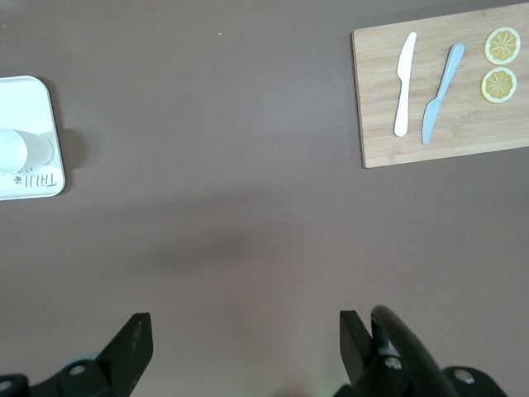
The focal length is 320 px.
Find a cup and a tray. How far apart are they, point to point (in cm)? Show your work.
Cup: at (21, 150), depth: about 54.1 cm
Tray: at (32, 94), depth: about 58.2 cm
Offset in the image plane: about 11.0 cm
Depth offset = 58.2 - 54.1 = 4.1 cm
Straight-line distance = sqrt(offset in the image plane^2 + depth offset^2) = sqrt(11.0^2 + 4.1^2) = 11.7 cm
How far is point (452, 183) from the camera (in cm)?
59.9
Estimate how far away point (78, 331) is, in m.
0.67
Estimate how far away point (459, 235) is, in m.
0.62
